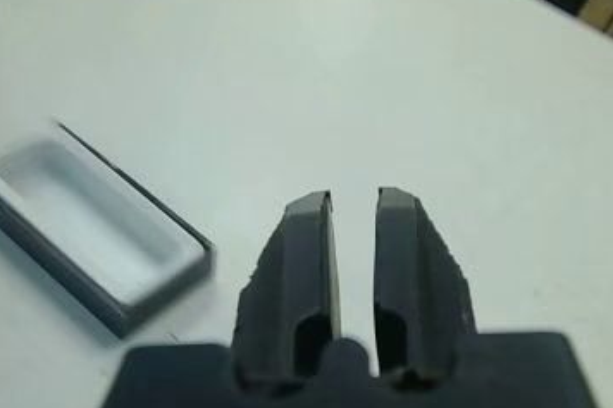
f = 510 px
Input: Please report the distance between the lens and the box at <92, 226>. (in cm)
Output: 23.5 centimeters
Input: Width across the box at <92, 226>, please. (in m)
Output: 0.051 meters
